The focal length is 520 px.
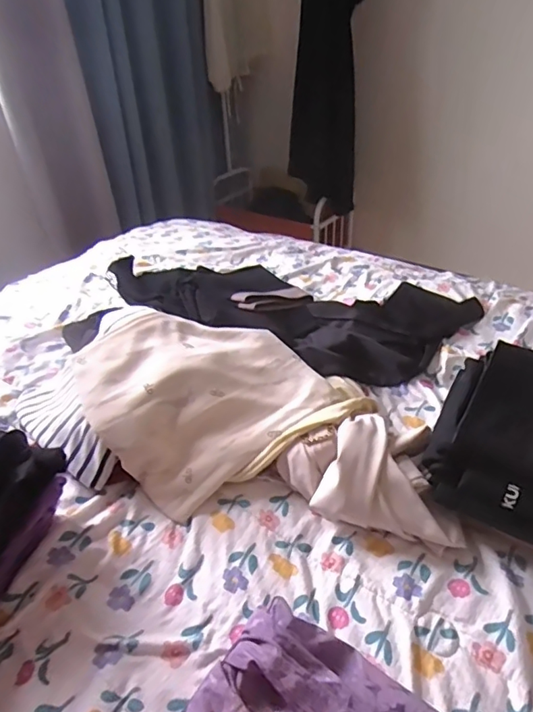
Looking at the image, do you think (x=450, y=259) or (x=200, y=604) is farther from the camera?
(x=450, y=259)

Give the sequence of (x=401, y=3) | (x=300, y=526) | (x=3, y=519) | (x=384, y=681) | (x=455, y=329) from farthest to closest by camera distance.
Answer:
1. (x=401, y=3)
2. (x=455, y=329)
3. (x=300, y=526)
4. (x=3, y=519)
5. (x=384, y=681)

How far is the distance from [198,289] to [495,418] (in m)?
0.690

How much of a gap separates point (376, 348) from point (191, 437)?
37.0cm

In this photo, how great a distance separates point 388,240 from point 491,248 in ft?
1.382

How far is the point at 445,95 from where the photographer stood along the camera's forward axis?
203.2 cm

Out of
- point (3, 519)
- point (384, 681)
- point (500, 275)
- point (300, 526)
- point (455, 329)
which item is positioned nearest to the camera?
point (384, 681)

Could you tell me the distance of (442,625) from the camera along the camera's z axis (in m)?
0.557

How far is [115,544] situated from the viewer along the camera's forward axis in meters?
0.666

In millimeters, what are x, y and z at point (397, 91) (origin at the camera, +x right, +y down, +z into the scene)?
(507, -1025, 2019)

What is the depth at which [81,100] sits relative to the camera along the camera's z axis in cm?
199.7

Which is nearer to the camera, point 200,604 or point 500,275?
point 200,604

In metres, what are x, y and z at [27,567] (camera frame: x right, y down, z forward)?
(-0.286, 0.253, 0.623)

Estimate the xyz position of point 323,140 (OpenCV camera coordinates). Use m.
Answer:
(0.220, -0.834, 2.012)

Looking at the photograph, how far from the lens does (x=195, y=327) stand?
2.838 feet

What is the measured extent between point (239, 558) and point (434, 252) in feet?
6.306

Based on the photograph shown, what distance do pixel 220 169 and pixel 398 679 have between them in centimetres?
228.6

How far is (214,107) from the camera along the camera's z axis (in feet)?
7.455

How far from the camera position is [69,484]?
0.720 m

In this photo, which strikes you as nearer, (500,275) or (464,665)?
(464,665)

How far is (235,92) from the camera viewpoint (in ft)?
7.543

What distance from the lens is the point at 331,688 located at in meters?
0.490

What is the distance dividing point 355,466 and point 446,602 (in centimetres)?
17.6
